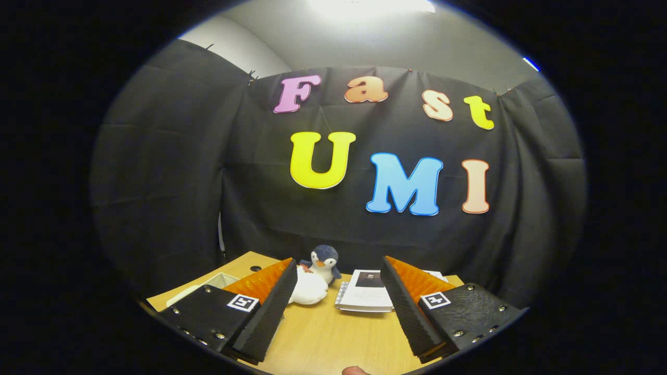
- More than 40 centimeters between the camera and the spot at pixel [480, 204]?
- Yep
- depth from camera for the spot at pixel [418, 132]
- 75.7 centimeters
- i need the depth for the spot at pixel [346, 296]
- 47.4 centimeters
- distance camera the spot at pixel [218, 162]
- 88.7 centimeters
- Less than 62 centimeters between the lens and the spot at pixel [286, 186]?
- Nope
